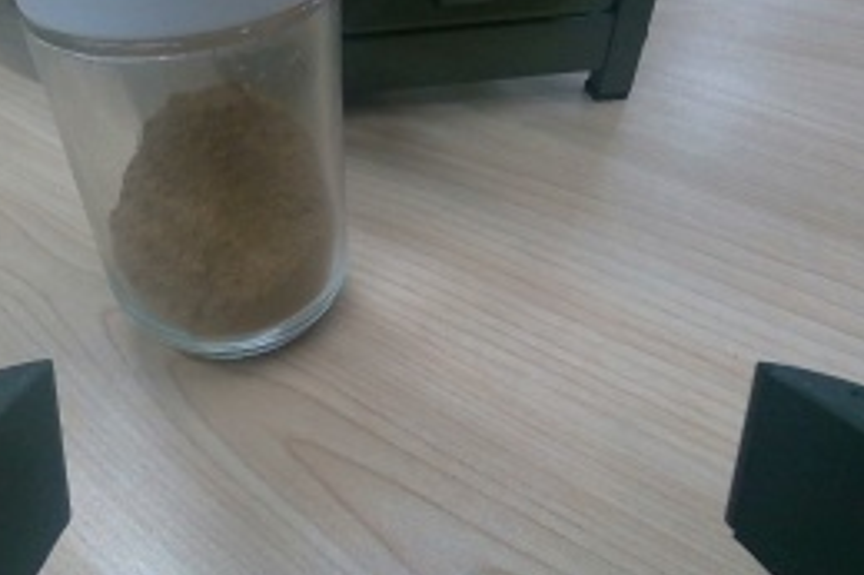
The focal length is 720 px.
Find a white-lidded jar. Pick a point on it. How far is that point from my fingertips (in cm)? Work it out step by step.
Where the fingertips would meet: at (387, 394), depth ≈ 11.2 cm
White-lidded jar: at (177, 28), depth ≈ 10.8 cm
Ahead = object depth − fingertip depth = 10.8 − 11.2 = -0.4 cm
Right of the fingertips ≈ -3.2 cm
Down from the fingertips ≈ -5.5 cm
Distance = √(ahead² + right² + down²) = √((-0.4)² + (-3.2)² + (-5.5)²) = 6.4 cm
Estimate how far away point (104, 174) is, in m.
0.132
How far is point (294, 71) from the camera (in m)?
0.122
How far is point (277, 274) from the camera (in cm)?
14.9
